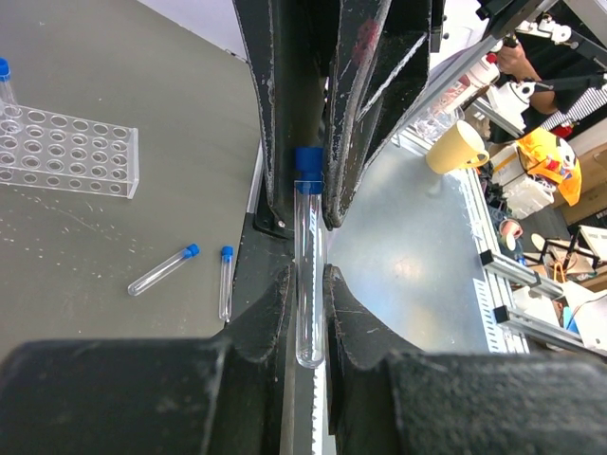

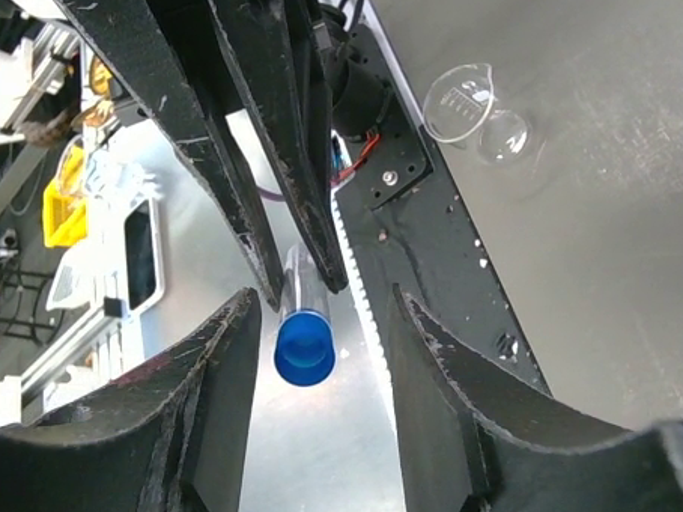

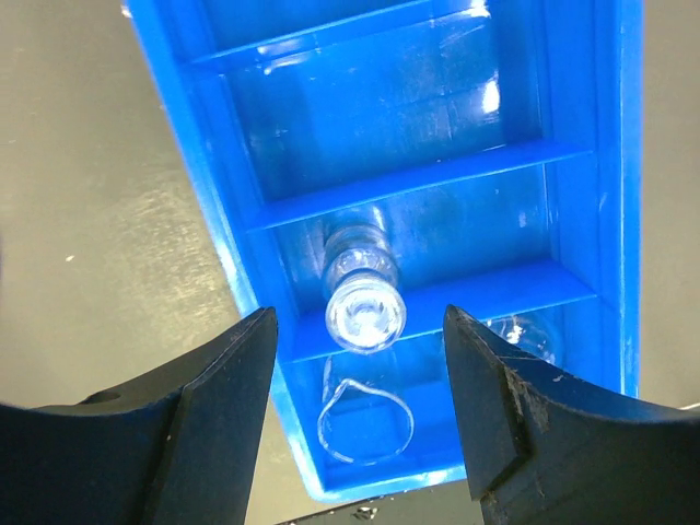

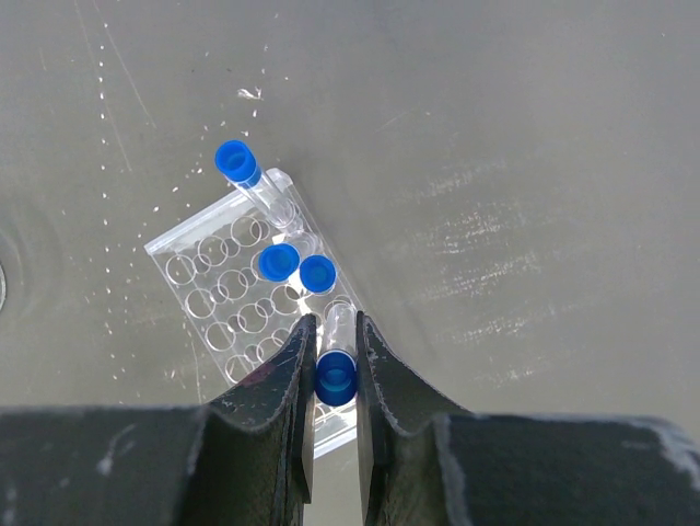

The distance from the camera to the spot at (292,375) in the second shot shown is 13 centimeters.
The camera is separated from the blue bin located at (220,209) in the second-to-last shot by 19 centimeters.
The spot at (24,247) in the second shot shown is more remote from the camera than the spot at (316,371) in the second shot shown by 316 centimeters.
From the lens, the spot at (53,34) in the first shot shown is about 46 centimeters away.
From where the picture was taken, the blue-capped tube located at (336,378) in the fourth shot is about 12 centimeters away.
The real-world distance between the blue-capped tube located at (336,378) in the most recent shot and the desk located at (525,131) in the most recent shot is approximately 18 centimeters.
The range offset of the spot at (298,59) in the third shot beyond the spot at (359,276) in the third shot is 3 centimeters.
